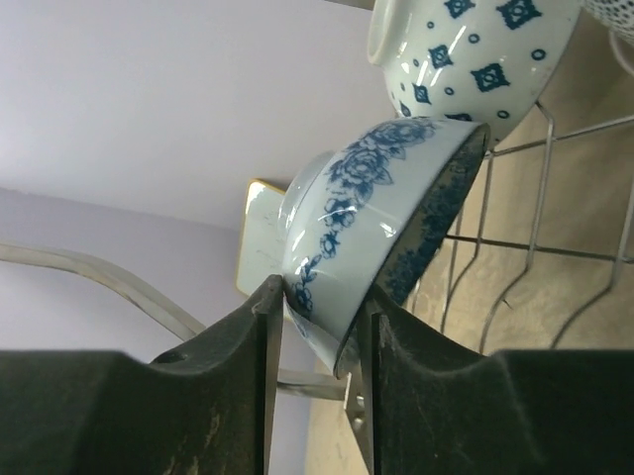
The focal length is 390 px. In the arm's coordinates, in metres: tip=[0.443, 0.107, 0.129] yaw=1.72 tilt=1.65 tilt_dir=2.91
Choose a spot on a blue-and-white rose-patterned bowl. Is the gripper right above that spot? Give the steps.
Blue-and-white rose-patterned bowl: at (374, 215)
Spot straight below the gripper: (599, 329)
Offset right in the image ≈ 0.040 m, ignoring height (the point only appears left of the landing spot because of the viewpoint)
Offset up in the image ≈ -0.017 m, ignoring height (the point only appears above the landing spot because of the viewpoint)
Image right, in the arm's axes = (cos(yaw), sin(yaw)) = (cos(1.72), sin(1.72)) = (-0.149, 0.989)
Image up, in the arm's axes = (-sin(yaw), cos(yaw)) = (-0.989, -0.149)
Move = offset right × image right + offset up × image up = 0.040 × (-0.149, 0.989) + (-0.017) × (-0.989, -0.149) = (0.011, 0.042) m
Target = tip + move = (0.443, 0.107) + (0.011, 0.042) = (0.454, 0.149) m
Length of the move = √(0.011² + 0.042²) = 0.043 m
Lined up (within 0.02 m)? 0.043 ≥ 0.02, so no
